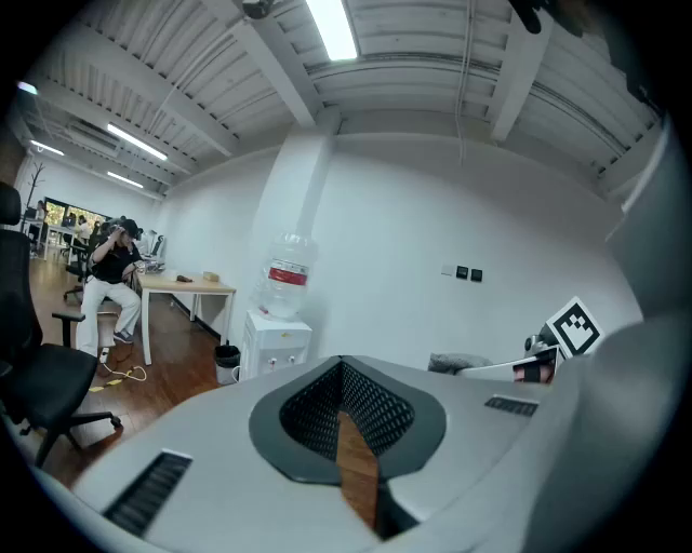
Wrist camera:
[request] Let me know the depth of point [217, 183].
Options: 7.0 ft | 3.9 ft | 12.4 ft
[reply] 7.0 ft
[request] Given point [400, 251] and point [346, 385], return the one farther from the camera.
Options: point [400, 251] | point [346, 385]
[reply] point [400, 251]
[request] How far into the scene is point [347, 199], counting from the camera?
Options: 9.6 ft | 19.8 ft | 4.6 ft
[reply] 4.6 ft
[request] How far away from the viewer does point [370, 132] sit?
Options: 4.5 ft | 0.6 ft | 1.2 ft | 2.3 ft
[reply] 4.5 ft
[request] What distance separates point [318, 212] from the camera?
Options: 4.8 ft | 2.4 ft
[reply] 4.8 ft
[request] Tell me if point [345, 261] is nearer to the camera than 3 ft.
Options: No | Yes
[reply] No
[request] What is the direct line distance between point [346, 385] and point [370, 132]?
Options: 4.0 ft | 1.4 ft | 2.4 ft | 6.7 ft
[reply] 6.7 ft
